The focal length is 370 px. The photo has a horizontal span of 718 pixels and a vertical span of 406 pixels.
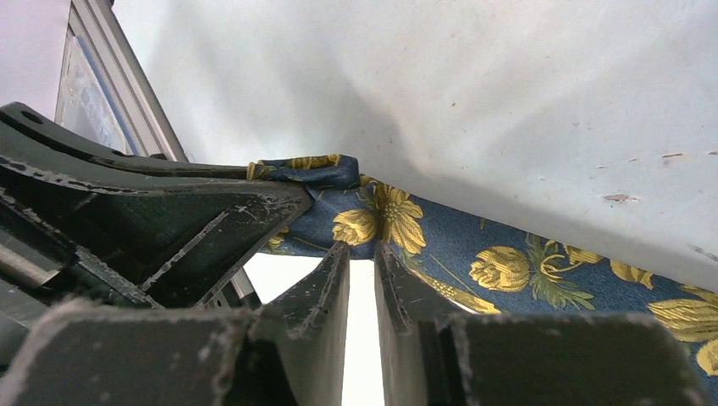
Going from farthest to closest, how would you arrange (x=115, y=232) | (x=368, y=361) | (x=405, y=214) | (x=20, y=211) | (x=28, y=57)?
1. (x=28, y=57)
2. (x=368, y=361)
3. (x=405, y=214)
4. (x=115, y=232)
5. (x=20, y=211)

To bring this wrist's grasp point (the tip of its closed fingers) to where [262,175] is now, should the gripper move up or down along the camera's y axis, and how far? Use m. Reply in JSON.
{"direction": "up", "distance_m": 0.031}

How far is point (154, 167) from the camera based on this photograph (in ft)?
0.522

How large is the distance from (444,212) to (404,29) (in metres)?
0.087

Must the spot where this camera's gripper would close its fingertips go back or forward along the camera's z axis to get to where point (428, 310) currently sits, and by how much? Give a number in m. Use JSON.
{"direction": "back", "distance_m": 0.072}

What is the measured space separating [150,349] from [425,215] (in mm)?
146

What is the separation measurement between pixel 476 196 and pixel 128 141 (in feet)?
1.197

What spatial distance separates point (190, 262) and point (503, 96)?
0.151 meters

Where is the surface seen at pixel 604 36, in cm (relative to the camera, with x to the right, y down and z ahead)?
(8.4, -5.8, 12.5)

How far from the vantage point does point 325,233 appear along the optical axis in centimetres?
17.6

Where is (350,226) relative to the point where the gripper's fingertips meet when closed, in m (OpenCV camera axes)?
(-0.005, -0.007, 0.021)

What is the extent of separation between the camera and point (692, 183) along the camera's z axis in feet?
0.392

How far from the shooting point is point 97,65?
0.384 m

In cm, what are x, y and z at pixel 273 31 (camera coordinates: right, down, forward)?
(-5.3, -10.4, 21.9)

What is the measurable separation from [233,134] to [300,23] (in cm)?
10.0

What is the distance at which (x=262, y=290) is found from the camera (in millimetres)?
289

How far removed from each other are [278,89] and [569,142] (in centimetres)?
16.6

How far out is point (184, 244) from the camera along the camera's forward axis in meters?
0.156

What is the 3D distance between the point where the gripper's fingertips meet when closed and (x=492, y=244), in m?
0.056

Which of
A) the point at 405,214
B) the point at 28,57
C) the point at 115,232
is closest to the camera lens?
the point at 115,232

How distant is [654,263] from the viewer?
0.130 m

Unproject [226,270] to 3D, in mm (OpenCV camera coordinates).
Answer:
(-62, 30, 165)

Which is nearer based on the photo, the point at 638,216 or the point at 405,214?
the point at 638,216

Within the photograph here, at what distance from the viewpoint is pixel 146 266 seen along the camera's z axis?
0.151m

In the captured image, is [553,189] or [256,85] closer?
[553,189]

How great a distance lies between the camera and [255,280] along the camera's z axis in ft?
0.956

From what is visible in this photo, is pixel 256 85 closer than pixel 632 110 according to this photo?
No
